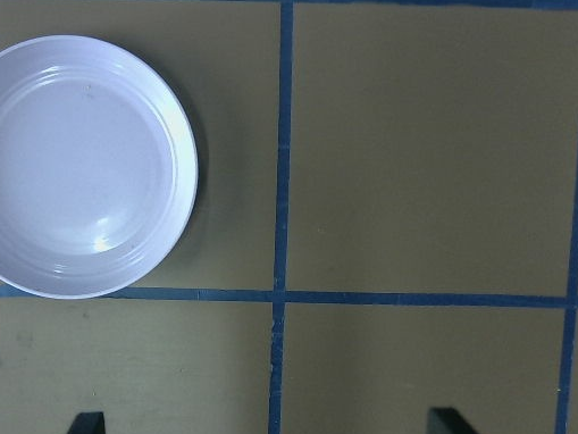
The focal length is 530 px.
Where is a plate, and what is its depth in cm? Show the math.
Location: (67, 160)
Edges: (66, 35), (66, 298)
Apparent span = 298 - 35 = 263 px
Actual span: about 19.8 cm
Distance = focal length * actual span / apparent span = 530 * 19.8 / 263 = 39.9 cm
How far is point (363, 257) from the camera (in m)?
0.429
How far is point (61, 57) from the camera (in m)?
0.402
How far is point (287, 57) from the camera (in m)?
0.418
